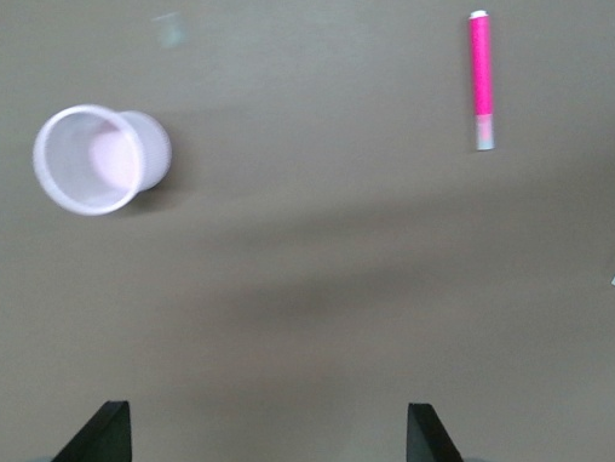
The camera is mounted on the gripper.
The cup at pixel x=98, y=154 doesn't move. Which direction in the frame, up or down, does the pink marker at pixel x=478, y=21 have to travel to reach it?
[A] down [B] up

A

Moving right, would the gripper be retreating from the cup at pixel x=98, y=154?
[A] Yes [B] No

A

Measured against the cup at pixel x=98, y=154, does the pink marker at pixel x=478, y=21 sit left or right in the frame?
[A] left [B] right

B

